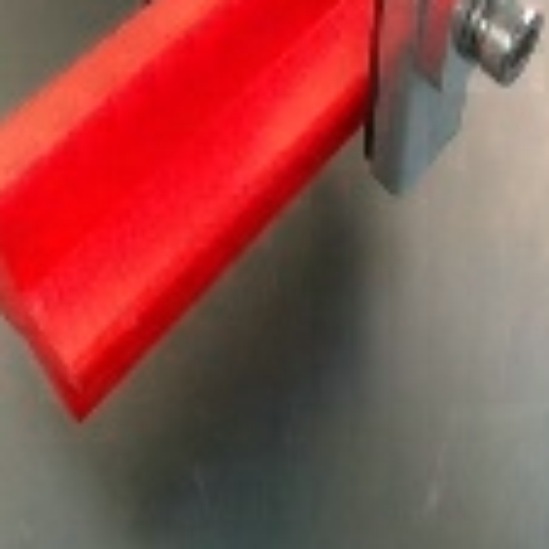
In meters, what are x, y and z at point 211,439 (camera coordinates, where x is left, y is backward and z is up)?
(0.012, -0.148, -0.024)

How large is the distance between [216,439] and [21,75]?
0.087 m

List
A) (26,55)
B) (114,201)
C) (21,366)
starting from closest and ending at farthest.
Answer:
(114,201)
(21,366)
(26,55)

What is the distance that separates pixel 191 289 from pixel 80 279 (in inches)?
0.66

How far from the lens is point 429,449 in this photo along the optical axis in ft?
0.484

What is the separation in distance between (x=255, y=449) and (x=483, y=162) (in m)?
0.076

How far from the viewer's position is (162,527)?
141 millimetres

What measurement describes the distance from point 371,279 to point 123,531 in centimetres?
6.3

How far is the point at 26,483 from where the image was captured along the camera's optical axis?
144mm

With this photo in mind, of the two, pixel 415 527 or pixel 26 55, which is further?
pixel 26 55

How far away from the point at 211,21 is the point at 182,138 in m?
0.015

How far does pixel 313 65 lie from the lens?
13.5 cm

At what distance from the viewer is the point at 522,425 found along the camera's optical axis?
15.0 centimetres

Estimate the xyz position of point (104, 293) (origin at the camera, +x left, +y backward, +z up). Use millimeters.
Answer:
(25, -114, -2)

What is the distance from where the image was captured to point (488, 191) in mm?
173

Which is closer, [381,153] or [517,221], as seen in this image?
[381,153]

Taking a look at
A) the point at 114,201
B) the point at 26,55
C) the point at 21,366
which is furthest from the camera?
the point at 26,55

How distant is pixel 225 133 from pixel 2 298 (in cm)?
4.1

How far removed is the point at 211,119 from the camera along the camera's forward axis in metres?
0.129

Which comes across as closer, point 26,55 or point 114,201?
point 114,201

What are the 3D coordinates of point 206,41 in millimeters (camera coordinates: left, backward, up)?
(11, -125, 29)

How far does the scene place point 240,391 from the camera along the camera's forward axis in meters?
0.152

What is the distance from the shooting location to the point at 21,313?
4.65 inches
